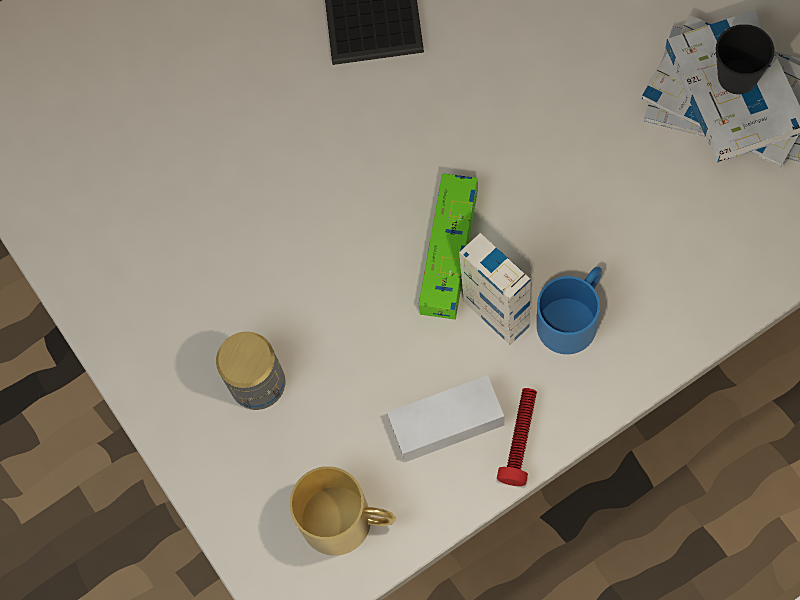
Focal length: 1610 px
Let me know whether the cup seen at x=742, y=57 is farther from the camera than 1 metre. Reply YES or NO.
YES
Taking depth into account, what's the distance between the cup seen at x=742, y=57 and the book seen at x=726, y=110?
The distance of the cup seen at x=742, y=57 from the book seen at x=726, y=110 is about 0.08 metres.
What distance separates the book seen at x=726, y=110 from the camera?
The photo places the book seen at x=726, y=110 at a depth of 2.16 metres.
